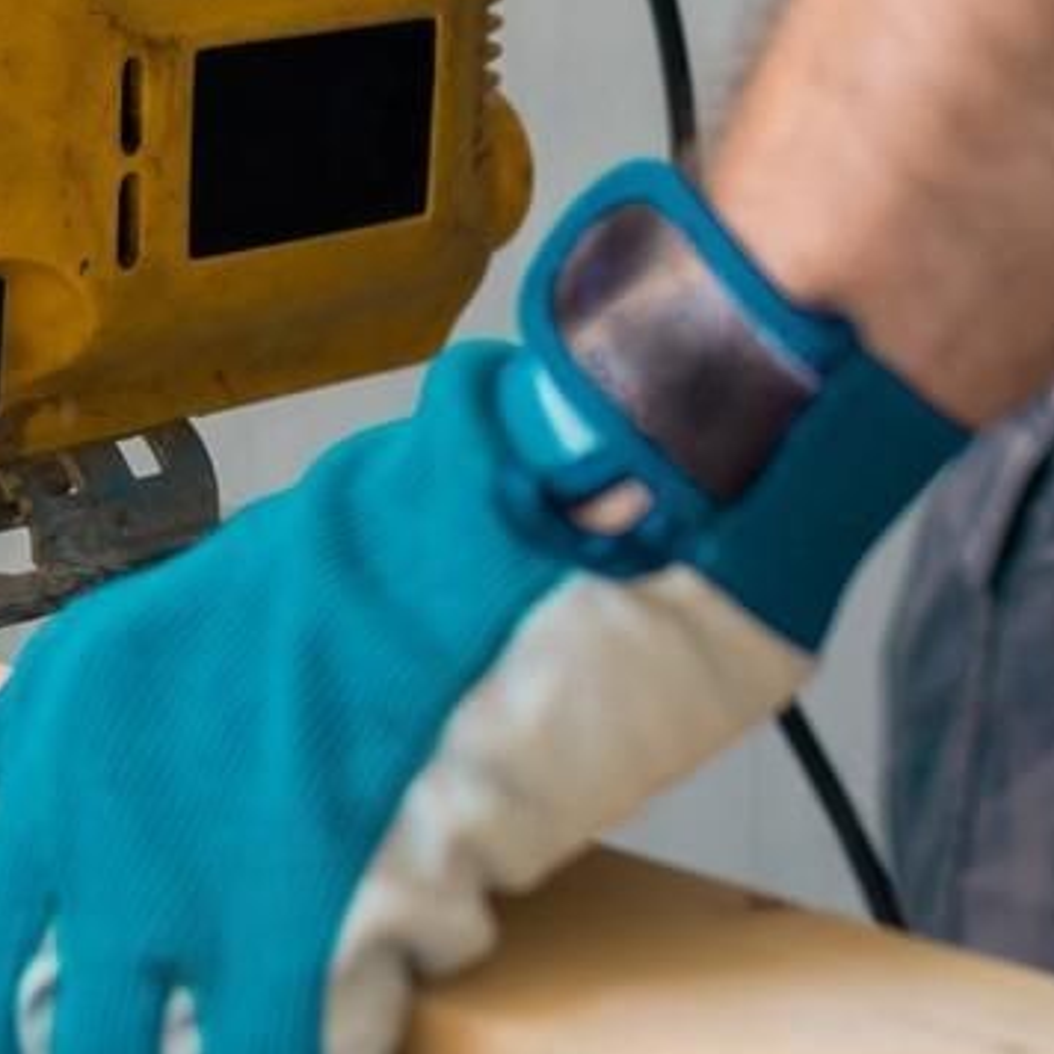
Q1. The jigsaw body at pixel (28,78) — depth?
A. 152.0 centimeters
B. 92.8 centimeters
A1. B

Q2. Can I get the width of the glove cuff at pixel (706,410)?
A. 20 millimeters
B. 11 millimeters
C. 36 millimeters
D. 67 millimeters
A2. D

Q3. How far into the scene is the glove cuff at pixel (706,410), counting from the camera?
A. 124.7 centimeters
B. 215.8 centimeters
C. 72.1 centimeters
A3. C

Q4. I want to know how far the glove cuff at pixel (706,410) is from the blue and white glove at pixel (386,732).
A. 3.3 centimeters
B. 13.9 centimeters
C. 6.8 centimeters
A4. C

